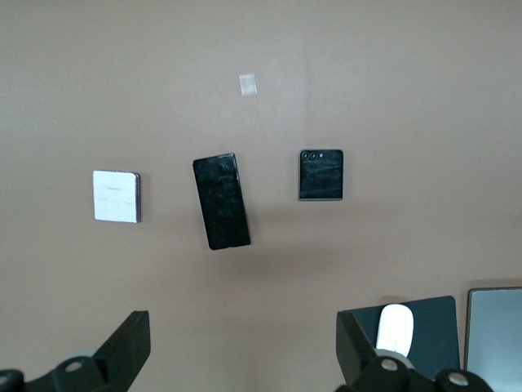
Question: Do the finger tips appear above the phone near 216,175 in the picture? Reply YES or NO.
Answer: NO.

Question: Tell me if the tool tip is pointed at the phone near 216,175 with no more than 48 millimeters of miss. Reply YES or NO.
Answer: NO

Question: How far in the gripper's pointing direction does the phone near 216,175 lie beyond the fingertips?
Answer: Roughly 365 millimeters ahead of the tips.

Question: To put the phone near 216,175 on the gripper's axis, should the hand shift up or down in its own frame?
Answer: It's up.

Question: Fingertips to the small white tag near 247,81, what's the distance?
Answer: roughly 416 millimeters

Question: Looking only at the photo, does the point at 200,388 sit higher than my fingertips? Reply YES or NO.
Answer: NO.

